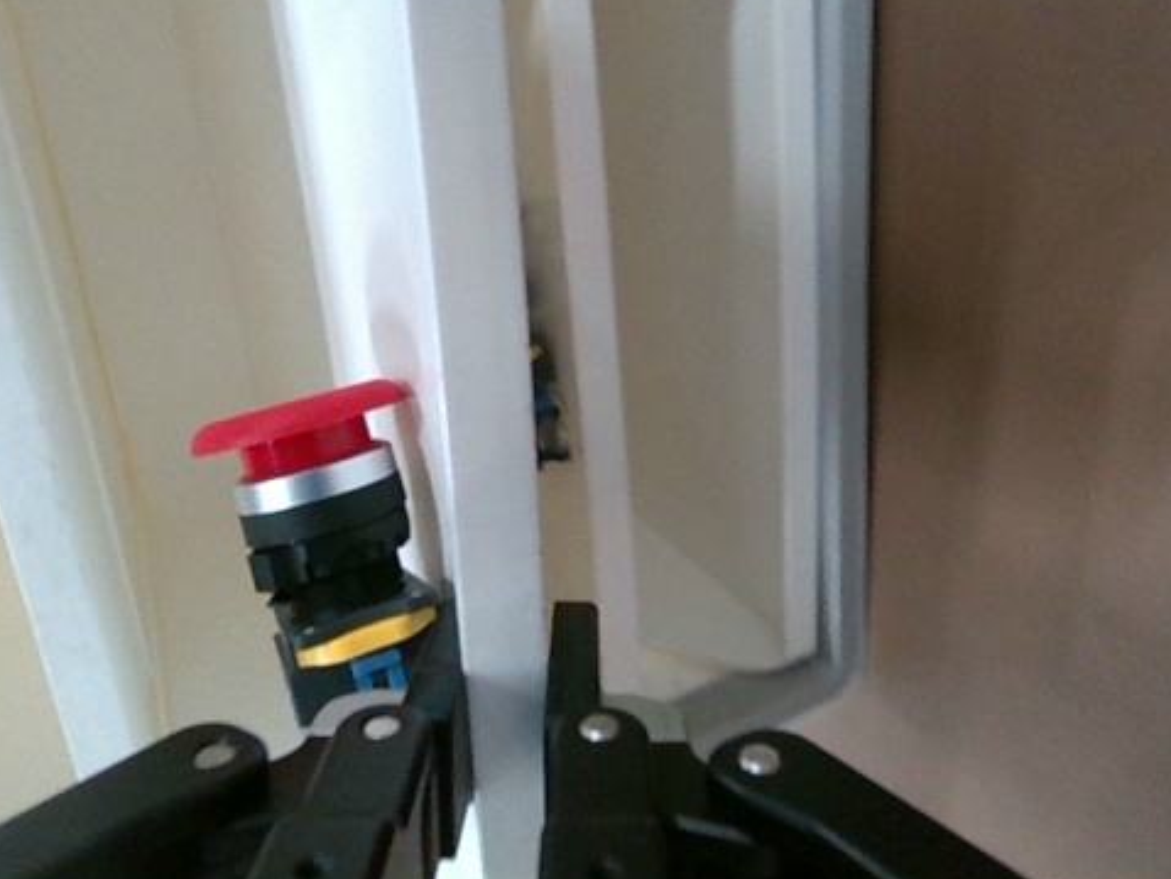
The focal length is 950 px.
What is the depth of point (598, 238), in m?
0.242
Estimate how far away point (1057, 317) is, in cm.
22.2
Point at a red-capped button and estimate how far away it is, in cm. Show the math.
Location: (314, 432)
Edge pixels: (294, 402), (312, 469)
Size in pixels = sqrt((312 - 294)^2 + (469 - 402)^2) = 69 px
Real size: about 1.1 cm
Depth = focal length * real size / size in pixels = 950 * 1.1 / 69 = 15.1 cm
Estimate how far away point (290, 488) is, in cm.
14.7
